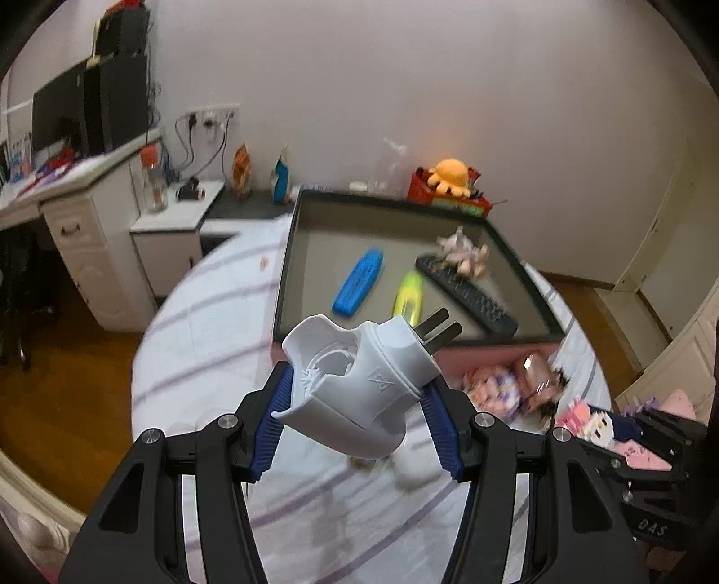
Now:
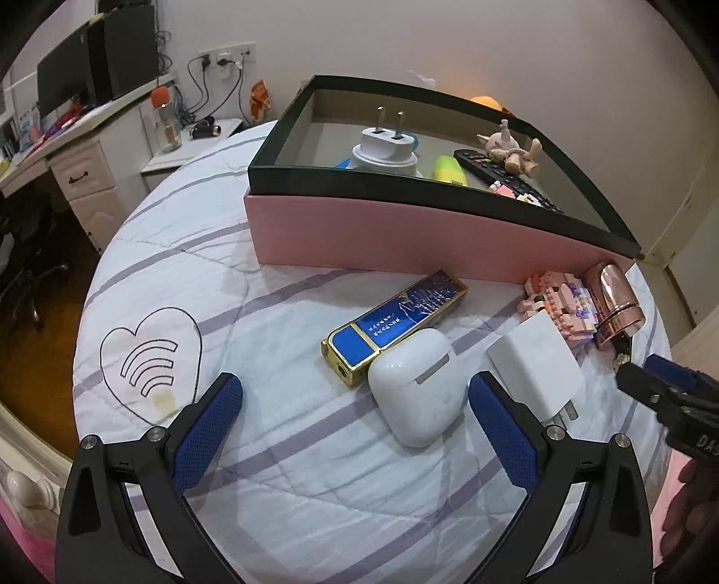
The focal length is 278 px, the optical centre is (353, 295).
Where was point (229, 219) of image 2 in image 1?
[250, 339]
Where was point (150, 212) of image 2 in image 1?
[178, 324]
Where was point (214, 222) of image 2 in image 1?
[237, 341]
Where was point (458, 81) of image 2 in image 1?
[427, 145]
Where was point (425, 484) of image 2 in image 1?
[393, 510]
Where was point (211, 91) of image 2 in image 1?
[196, 151]
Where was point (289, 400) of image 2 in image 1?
[309, 467]
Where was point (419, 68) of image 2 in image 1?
[391, 135]
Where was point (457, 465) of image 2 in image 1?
[412, 499]
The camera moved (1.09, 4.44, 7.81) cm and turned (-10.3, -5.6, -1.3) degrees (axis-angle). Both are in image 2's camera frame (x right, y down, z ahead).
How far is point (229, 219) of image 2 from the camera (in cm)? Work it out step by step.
Same point in image 1: (250, 339)
Lens distortion: too large to triangulate
Depth by eye ≈ 16.4 cm
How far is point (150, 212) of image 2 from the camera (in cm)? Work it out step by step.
Same point in image 1: (178, 324)
Lens distortion: too large to triangulate
Depth by eye ≈ 16.3 cm
